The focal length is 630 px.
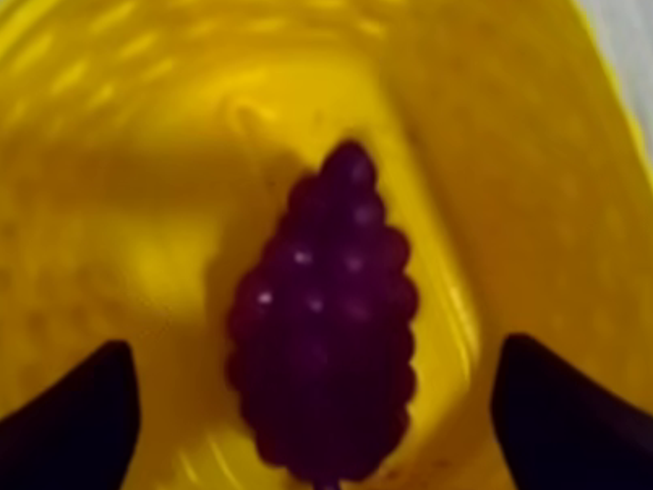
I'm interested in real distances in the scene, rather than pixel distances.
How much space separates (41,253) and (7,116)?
0.162ft

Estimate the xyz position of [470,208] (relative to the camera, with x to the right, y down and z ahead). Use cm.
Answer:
(5.7, -1.4, 24.3)

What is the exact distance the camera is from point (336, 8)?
0.752 feet

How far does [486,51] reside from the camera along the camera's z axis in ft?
0.629

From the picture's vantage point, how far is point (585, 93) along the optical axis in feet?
0.519

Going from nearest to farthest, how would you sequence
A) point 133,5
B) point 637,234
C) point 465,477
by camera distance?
1. point 637,234
2. point 133,5
3. point 465,477

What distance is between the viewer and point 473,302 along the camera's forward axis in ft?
0.837

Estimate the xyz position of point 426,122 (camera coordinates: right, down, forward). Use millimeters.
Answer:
(40, -49, 246)

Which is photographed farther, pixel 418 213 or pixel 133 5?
pixel 418 213

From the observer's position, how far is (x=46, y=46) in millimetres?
175

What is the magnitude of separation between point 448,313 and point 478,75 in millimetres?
101

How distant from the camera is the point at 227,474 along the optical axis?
24.9 centimetres

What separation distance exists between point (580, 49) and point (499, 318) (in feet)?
0.412

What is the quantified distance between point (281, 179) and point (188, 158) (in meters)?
0.040

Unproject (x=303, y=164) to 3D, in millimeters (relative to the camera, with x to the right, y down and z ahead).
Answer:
(-9, -33, 257)

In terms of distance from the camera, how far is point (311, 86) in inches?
10.22

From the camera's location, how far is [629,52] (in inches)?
10.37

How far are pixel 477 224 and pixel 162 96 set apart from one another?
139mm

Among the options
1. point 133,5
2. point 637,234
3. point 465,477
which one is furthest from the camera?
point 465,477

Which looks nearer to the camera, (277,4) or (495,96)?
(495,96)

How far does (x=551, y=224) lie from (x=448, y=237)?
65 millimetres

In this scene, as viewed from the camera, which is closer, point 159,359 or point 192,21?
point 192,21

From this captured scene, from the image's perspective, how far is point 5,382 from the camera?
0.524ft
